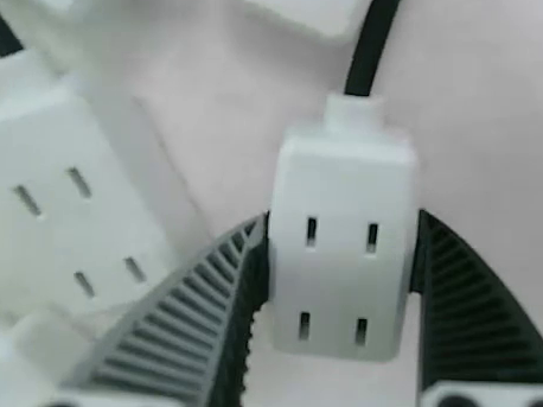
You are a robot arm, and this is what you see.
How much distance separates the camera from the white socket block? roughly 10.0 centimeters
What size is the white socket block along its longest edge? roughly 5.3 centimeters
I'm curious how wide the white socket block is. roughly 2.8 centimeters
